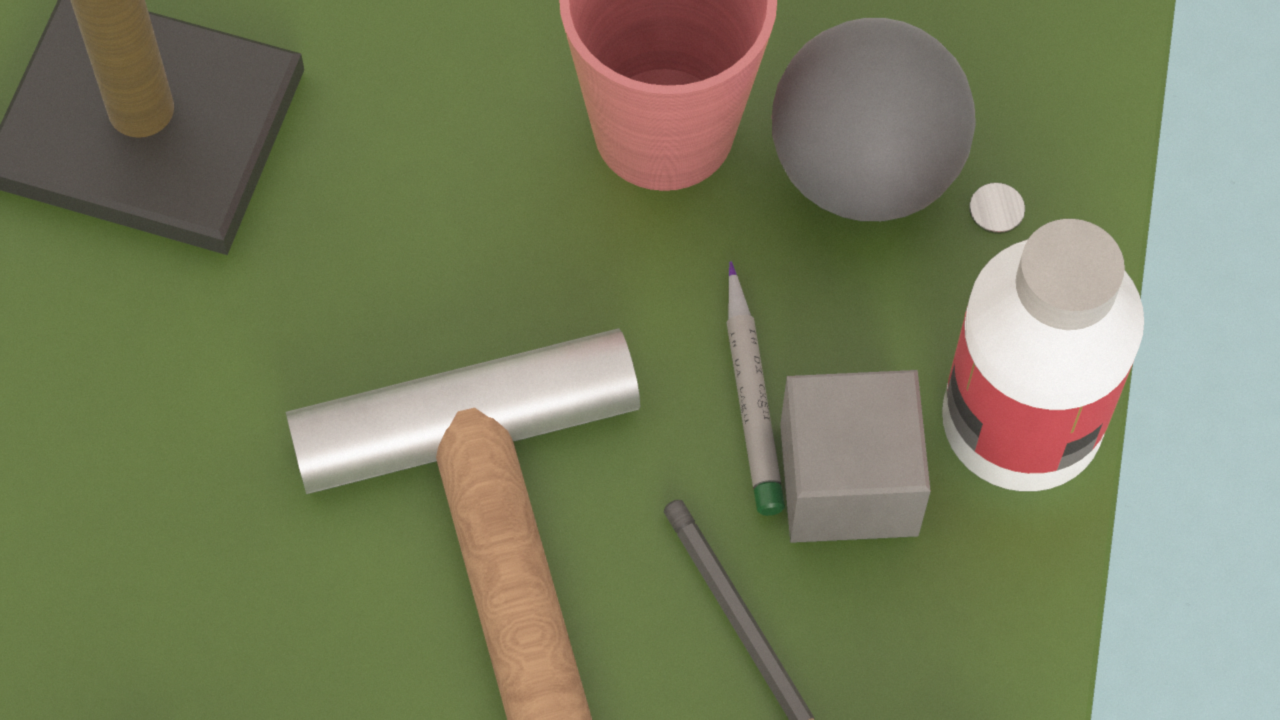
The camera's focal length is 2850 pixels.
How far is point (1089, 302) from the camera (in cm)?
82.4
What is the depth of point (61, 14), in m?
0.973
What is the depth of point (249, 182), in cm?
95.1
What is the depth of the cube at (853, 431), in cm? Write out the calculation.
Actual size ≈ 5.4 cm
Edges: (850, 373), (859, 538)
Size in the image = √((859 − 850)² + (538 − 373)²) = 165 px
Distance = focal length × actual size ÷ size in the image = 2850 × 5.4 ÷ 165 = 93.3 cm
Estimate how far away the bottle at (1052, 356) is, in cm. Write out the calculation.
Actual size ≈ 5.1 cm
Edges: (962, 326), (1125, 381)
Size in the image = √((1125 − 962)² + (381 − 326)²) = 172 px
Distance = focal length × actual size ÷ size in the image = 2850 × 5.1 ÷ 172 = 84.5 cm
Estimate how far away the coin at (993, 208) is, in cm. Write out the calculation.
Actual size ≈ 1.9 cm
Edges: (969, 208), (1024, 208)
Size in the image = 1024 − 969 = 55 px
Distance = focal length × actual size ÷ size in the image = 2850 × 1.9 ÷ 55 = 98.5 cm
